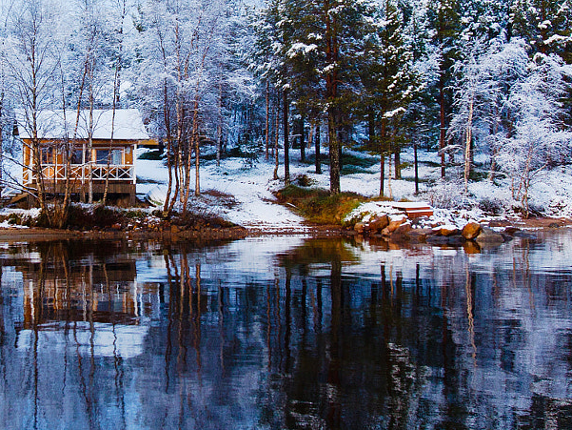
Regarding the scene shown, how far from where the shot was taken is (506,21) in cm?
6870

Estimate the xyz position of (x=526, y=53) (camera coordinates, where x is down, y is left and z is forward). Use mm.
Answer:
(-11422, -16494, 64239)

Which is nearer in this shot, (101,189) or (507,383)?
(507,383)

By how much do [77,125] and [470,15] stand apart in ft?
109

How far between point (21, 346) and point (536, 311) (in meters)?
11.6

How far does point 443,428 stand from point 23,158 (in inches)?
1807

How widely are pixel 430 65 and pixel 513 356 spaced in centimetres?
4732

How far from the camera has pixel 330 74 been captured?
178ft

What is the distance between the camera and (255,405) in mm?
11843

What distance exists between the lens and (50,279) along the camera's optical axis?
24.8 meters

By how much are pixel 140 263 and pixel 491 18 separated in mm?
42965

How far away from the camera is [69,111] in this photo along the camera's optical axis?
5539 cm

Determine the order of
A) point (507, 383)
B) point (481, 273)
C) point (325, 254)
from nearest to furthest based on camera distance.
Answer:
point (507, 383) → point (481, 273) → point (325, 254)

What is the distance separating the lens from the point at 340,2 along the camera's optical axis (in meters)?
52.9

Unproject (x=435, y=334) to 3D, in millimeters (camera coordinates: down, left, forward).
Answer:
(2166, -2689, 17621)

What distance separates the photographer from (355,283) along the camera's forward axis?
25199 mm

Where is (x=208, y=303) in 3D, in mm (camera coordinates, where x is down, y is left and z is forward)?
(2063, 1835, 20773)

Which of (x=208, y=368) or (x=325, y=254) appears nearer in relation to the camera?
(x=208, y=368)

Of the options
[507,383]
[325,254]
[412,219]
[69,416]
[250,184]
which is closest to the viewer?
[69,416]

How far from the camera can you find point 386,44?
60507 mm

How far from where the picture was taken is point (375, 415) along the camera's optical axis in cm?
1175

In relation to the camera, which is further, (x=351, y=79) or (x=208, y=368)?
(x=351, y=79)

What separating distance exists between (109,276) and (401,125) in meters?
36.2
